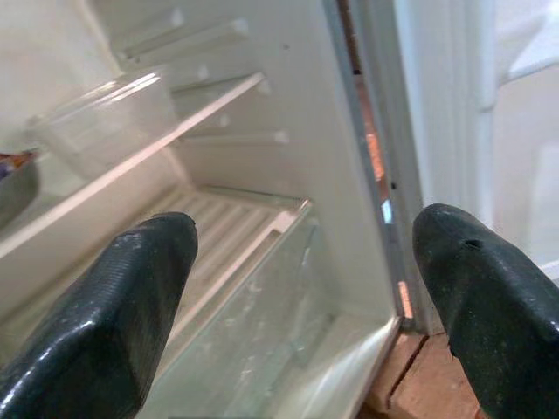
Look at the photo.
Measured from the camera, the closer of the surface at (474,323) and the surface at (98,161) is the surface at (474,323).
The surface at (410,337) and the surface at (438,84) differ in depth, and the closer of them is the surface at (438,84).
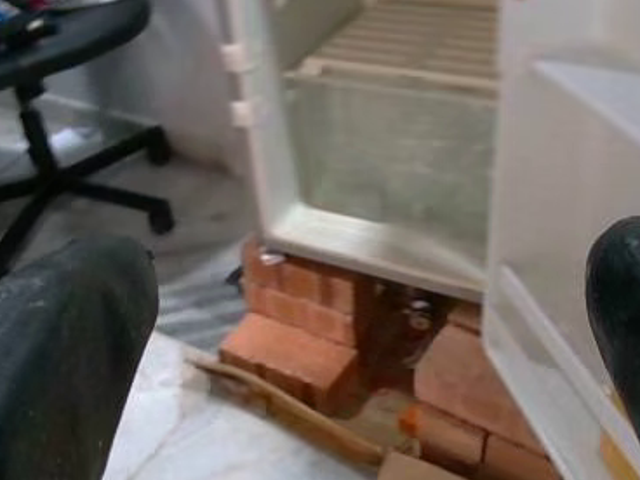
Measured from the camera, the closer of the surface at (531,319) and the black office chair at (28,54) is the surface at (531,319).
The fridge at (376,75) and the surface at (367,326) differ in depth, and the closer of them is the fridge at (376,75).
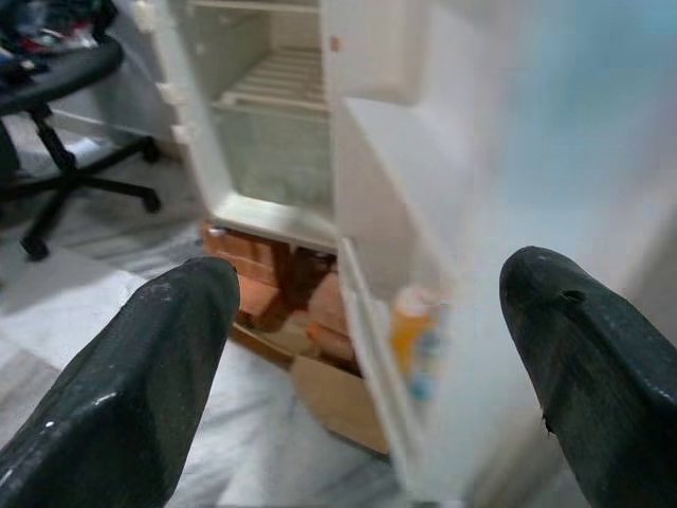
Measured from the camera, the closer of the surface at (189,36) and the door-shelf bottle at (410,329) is the door-shelf bottle at (410,329).
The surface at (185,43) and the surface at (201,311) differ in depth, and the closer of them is the surface at (201,311).
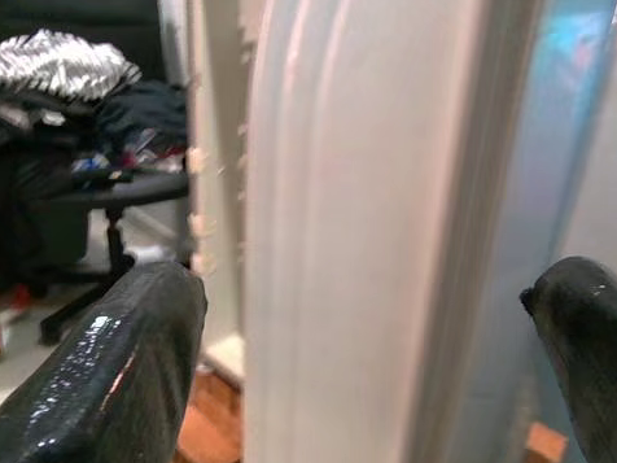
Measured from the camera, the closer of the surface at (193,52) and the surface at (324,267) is the surface at (324,267).
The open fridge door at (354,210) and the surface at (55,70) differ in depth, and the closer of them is the open fridge door at (354,210).
